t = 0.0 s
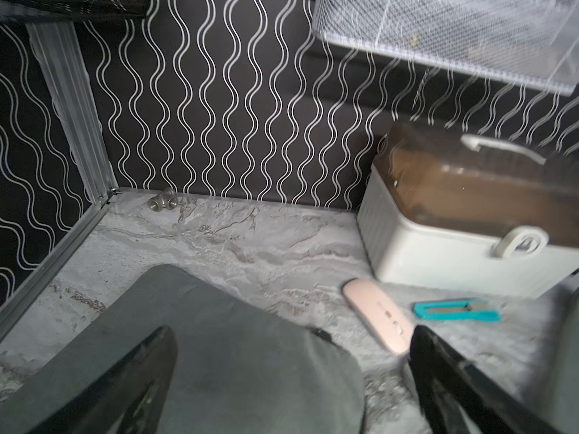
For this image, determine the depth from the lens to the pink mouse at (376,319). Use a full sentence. The camera's distance to the pink mouse at (376,319) comes out to 14.1 inches.
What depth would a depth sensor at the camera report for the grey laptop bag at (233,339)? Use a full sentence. The photo places the grey laptop bag at (233,339) at a depth of 11.1 inches.
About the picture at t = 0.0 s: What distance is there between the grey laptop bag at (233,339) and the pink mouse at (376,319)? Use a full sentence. The grey laptop bag at (233,339) and the pink mouse at (376,319) are 8.1 inches apart.
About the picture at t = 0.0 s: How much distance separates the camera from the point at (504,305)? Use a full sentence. The distance from the camera to the point at (504,305) is 16.7 inches.
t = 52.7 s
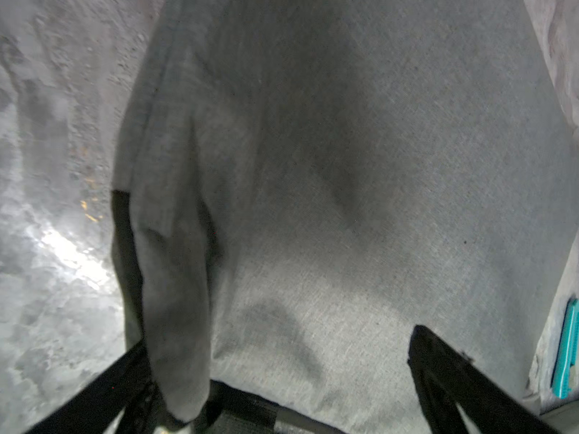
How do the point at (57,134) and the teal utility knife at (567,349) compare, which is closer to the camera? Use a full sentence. Between the teal utility knife at (567,349) and the point at (57,134), the nearer to the camera turns out to be the point at (57,134).
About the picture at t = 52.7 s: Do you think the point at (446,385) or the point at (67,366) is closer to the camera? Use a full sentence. Between the point at (446,385) and the point at (67,366), the one more in the foreground is the point at (446,385).
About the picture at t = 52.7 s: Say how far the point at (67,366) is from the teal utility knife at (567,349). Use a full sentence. The point at (67,366) and the teal utility knife at (567,349) sit about 21.8 inches from each other.
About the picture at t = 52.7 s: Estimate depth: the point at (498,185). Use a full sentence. The camera is separated from the point at (498,185) by 6.7 inches.
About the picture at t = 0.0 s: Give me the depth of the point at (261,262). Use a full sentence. The range from the camera to the point at (261,262) is 16.3 inches.
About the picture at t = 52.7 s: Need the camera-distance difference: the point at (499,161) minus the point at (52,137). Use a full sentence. The difference in camera distance, the point at (499,161) minus the point at (52,137), is 2.5 inches.
